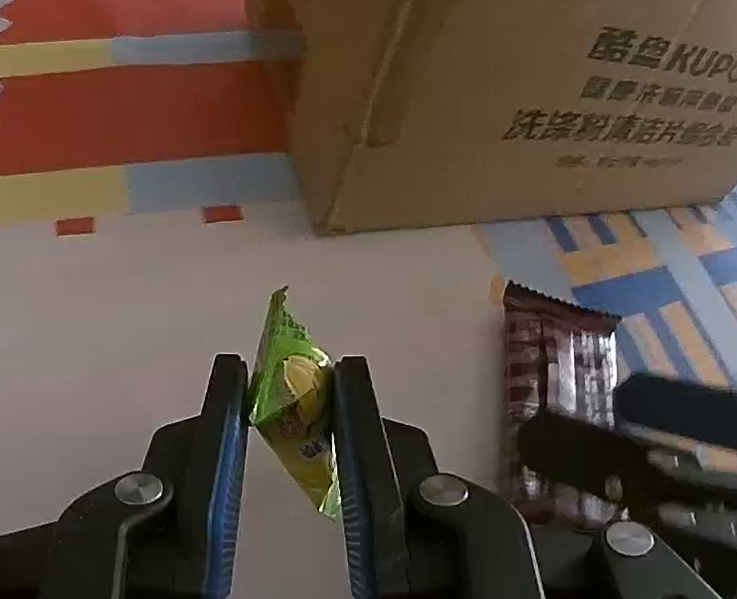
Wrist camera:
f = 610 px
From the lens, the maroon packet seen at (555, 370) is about 18.9 cm away.
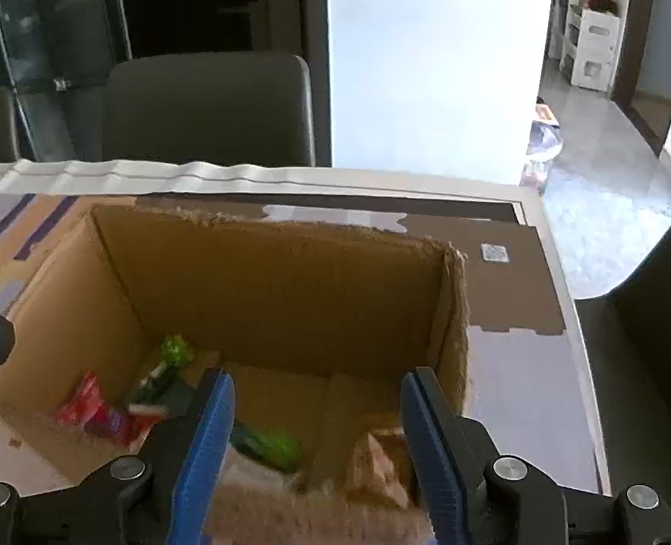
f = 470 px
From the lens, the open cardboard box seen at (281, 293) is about 29.1 cm away.
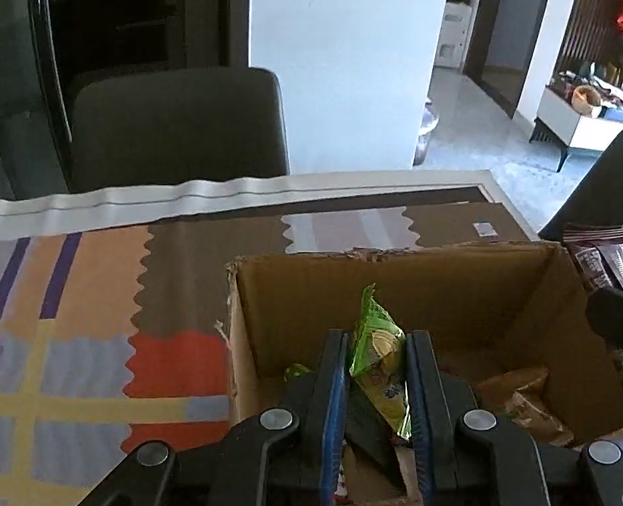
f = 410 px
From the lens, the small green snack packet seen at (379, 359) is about 10.8 cm away.
